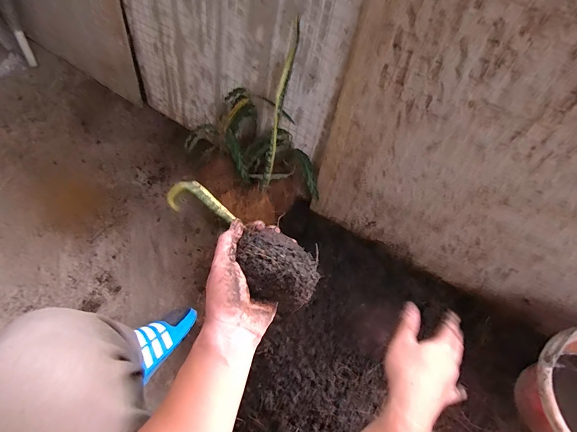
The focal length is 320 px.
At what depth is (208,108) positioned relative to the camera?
0.876 meters

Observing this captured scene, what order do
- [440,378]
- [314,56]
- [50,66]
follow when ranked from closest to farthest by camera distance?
[440,378]
[314,56]
[50,66]

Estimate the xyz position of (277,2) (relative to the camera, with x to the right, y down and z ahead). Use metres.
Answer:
(-0.019, -0.375, 0.592)

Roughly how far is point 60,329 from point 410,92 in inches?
22.42

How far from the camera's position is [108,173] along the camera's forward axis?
0.909m

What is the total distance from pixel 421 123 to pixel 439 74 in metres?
0.085

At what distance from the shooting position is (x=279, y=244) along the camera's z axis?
310 mm

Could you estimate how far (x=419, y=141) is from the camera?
1.936 ft

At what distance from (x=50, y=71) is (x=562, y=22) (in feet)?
4.198

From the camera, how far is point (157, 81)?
0.919m

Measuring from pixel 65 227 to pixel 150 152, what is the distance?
29.6 centimetres

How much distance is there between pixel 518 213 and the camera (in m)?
0.573

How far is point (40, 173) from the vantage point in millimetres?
903

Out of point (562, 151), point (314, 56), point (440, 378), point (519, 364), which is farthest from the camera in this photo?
point (519, 364)

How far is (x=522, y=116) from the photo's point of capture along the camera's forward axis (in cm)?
48.6

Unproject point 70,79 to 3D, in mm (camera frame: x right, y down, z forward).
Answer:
(-688, -428, 1049)

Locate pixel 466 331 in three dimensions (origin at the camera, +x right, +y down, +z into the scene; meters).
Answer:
(0.402, 0.263, 0.721)

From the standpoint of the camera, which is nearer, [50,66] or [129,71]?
[129,71]

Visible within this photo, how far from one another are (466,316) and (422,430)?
523 millimetres

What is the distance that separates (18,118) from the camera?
95.5 centimetres

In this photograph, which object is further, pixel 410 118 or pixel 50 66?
pixel 50 66

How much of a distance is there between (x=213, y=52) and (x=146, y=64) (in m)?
0.263

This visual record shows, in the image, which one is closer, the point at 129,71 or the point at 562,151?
the point at 562,151
